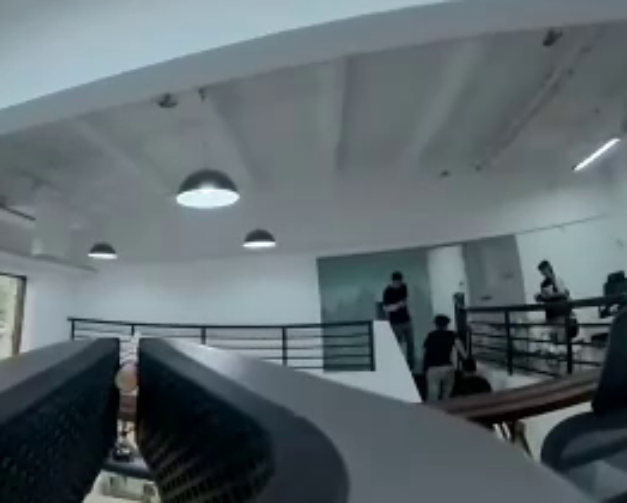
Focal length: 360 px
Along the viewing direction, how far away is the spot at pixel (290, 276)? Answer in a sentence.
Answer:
Relative to the camera, the spot at pixel (290, 276) sits at a depth of 269.5 inches.
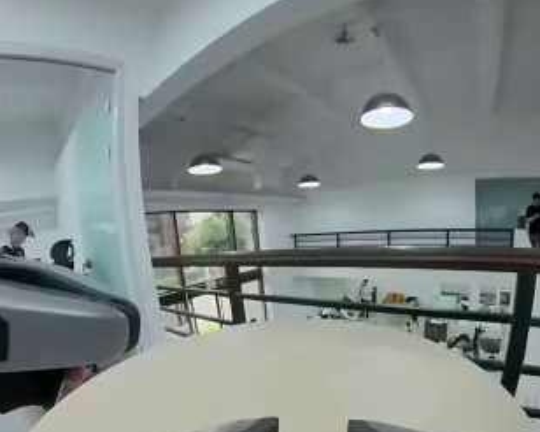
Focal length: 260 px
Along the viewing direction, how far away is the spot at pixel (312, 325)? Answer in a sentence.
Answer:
Relative to the camera, the spot at pixel (312, 325) sits at a depth of 33.7 inches.
